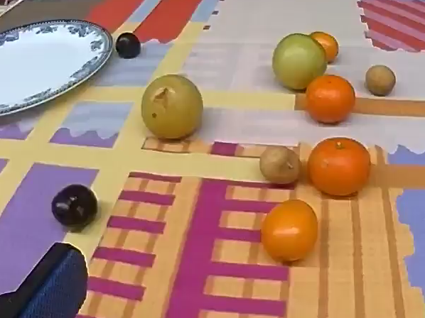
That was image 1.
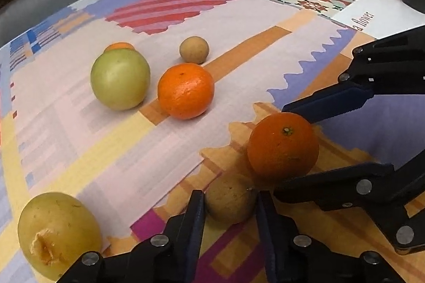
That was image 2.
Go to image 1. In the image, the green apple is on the right.
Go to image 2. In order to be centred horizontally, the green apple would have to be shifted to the right.
